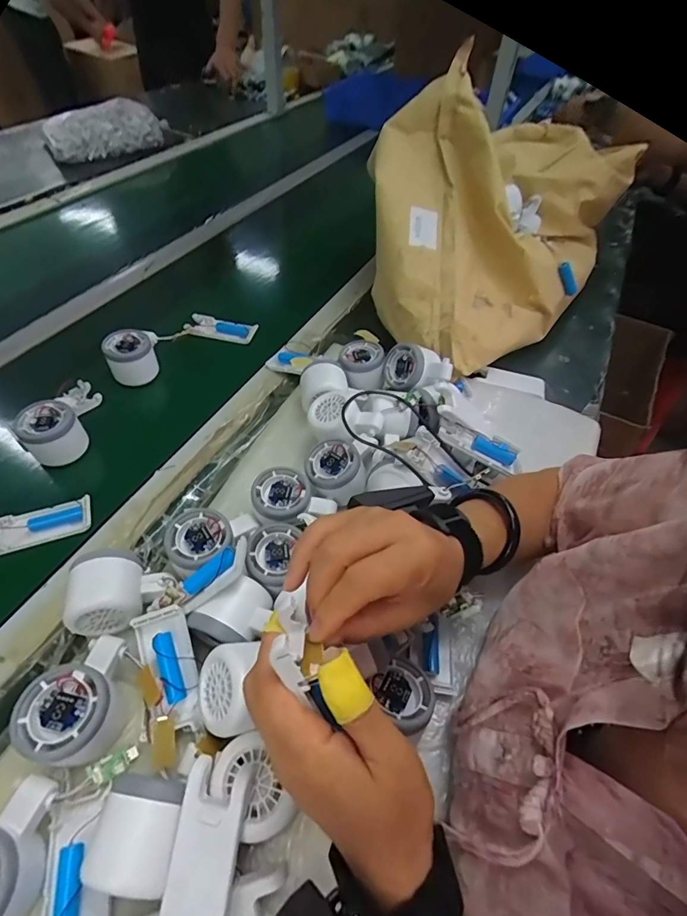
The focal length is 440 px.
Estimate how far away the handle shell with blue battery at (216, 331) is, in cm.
66.4
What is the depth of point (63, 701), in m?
0.301
